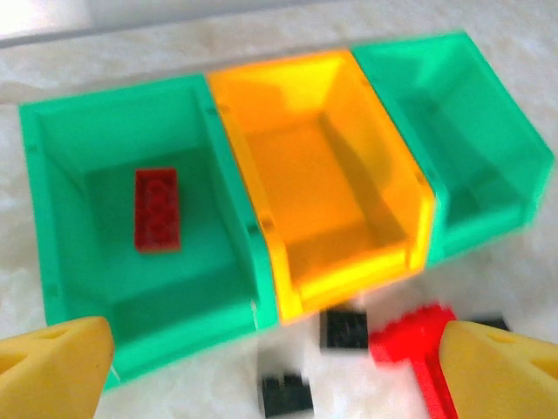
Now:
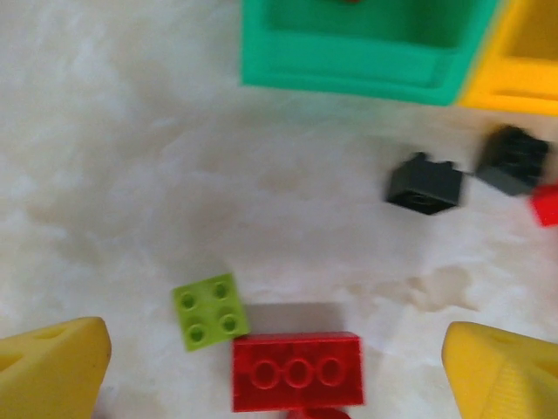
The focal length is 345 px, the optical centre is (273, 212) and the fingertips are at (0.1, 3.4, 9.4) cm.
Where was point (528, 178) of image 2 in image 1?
[359, 344]
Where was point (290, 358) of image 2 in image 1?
out of view
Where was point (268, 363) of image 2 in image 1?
out of view
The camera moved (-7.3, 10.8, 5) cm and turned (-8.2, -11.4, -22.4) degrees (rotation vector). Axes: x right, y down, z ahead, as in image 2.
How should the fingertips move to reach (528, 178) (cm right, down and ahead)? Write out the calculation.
Match in image 1: (359, 344)
Lens distortion: small
Without the rotation = (359, 344) rotated by (8.2, 11.4, 22.4) degrees = (379, 332)
Parallax in y = 332 - 178 = 154 px
Pixels from centre = 332 - 212 = 120 px
Depth = (focal length * move down - pixels from centre * move ahead) / parallax = (345 * 10.8 - 120 * 5) / 154 = (3726 - 600) / 154 = 3126 / 154 = 20.3 cm
Right of the camera ~ 15.3 cm
Down from the camera ~ -2.0 cm
From the fingertips = (right, down, depth) - fingertips = (15.3, -2.0, 20.3) - (0.1, 3.4, 9.4) = (15.2, -5.4, 10.9) cm
Is that point where the fingertips would close? no
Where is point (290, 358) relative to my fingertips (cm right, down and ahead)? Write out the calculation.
Match in image 1: out of view, so can't triangulate
Depth by eye ~ 16.7 cm
Right of the camera = (x - centre x) * depth / focal length = (290 - 273) * 16.7 / 345 = 0.8 cm
Down from the camera = (y - centre y) * depth / focal length = (358 - 212) * 16.7 / 345 = 7.1 cm
From the fingertips = (right, down, depth) - fingertips = (0.8, 7.1, 16.7) - (0.1, 3.4, 9.4) = (0.7, 3.7, 7.3) cm
Is that point where the fingertips would close? no
